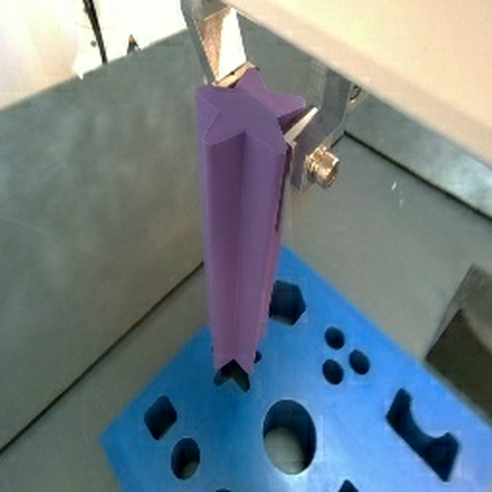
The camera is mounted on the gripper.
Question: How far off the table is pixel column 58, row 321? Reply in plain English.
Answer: It's 4.5 cm up.

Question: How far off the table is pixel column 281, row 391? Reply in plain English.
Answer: Its height is 5.1 cm.

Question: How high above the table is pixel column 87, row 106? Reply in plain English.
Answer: It's 14.6 cm up.

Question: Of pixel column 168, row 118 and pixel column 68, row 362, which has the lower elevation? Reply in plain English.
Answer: Pixel column 68, row 362 is lower.

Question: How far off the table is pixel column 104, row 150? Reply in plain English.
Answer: It's 11.7 cm up.

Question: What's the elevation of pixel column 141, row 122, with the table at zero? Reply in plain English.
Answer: It's 12.1 cm up.

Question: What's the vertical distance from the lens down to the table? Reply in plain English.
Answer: It's 30.0 cm up.

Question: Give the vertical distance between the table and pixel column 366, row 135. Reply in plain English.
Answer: Its height is 0.0 cm.

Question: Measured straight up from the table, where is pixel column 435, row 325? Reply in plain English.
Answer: Its height is 0.0 cm.

